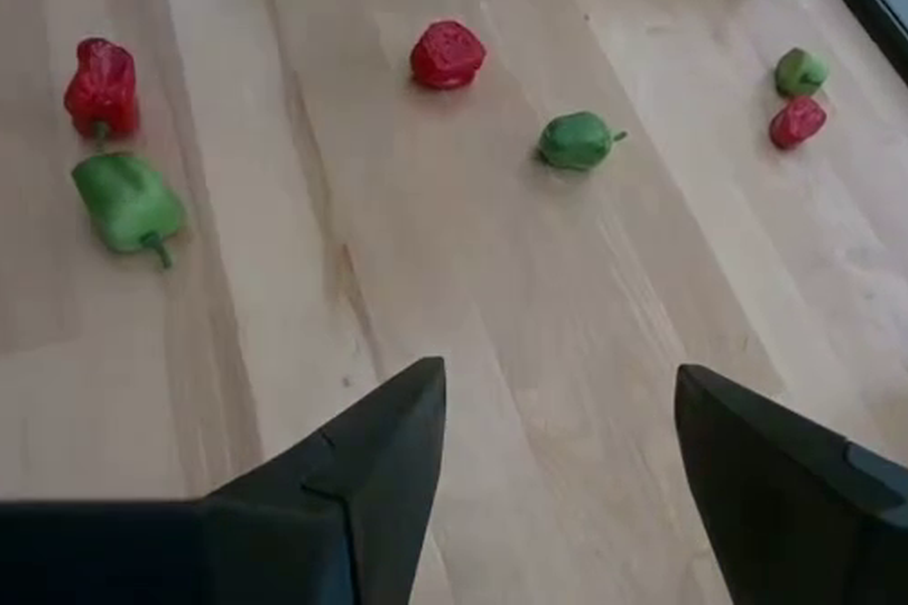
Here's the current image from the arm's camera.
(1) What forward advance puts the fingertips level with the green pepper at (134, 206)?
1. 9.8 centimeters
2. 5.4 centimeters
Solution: 1. 9.8 centimeters
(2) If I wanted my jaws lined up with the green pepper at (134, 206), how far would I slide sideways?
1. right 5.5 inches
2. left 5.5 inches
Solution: 2. left 5.5 inches
